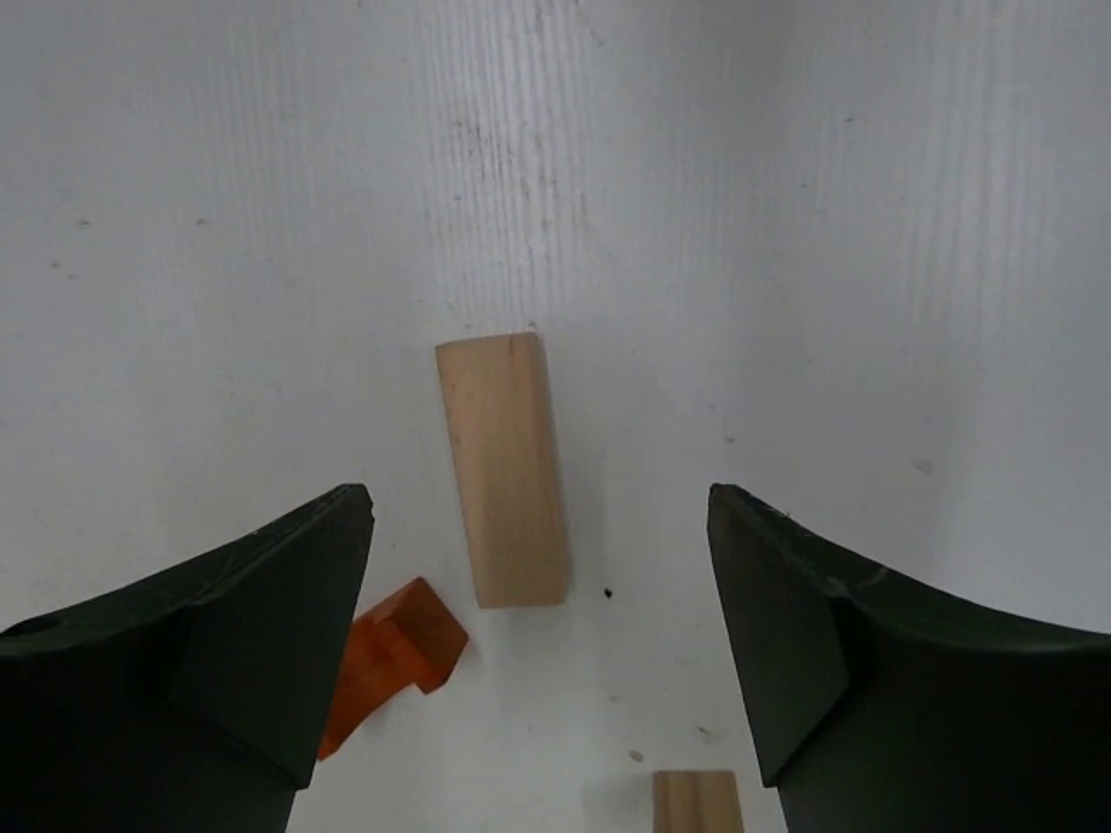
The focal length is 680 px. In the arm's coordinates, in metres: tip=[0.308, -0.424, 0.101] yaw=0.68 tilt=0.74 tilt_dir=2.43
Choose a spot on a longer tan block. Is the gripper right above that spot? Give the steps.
Longer tan block: pixel (504, 469)
Spot straight below the gripper: (579, 436)
Gap right in the picture ≈ -0.022 m
Gap up in the picture ≈ -0.008 m
Picture right, in the arm's axes = (cos(yaw), sin(yaw)) = (cos(0.68), sin(0.68)) = (0.778, 0.629)
Picture up, in the arm's axes = (-sin(yaw), cos(yaw)) = (-0.629, 0.778)
Move = gap right × picture right + gap up × picture up = -0.022 × (0.778, 0.629) + (-0.008) × (-0.629, 0.778) = (-0.012, -0.020) m
Target = tip + move = (0.308, -0.424) + (-0.012, -0.020) = (0.296, -0.444) m
Distance to move = √((-0.012)² + (-0.020)²) = 0.023 m
Lined up (within 0.02 m)? 0.023 ≥ 0.02, so no
